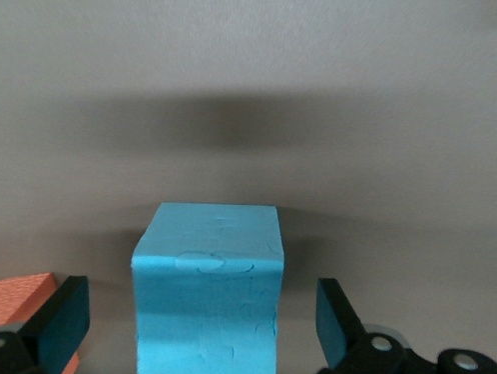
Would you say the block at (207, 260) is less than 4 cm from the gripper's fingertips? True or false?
True.
